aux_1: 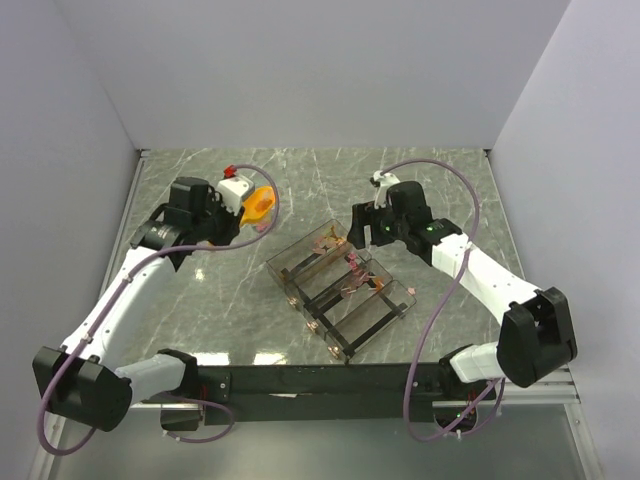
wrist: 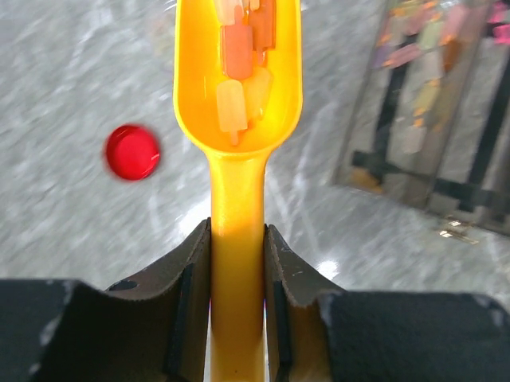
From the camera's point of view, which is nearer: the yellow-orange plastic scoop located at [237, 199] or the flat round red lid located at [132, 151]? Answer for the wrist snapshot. The yellow-orange plastic scoop.
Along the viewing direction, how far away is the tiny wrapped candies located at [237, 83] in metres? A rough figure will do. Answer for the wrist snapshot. About 0.15m.
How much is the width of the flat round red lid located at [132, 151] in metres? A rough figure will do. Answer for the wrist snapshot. About 0.06m.
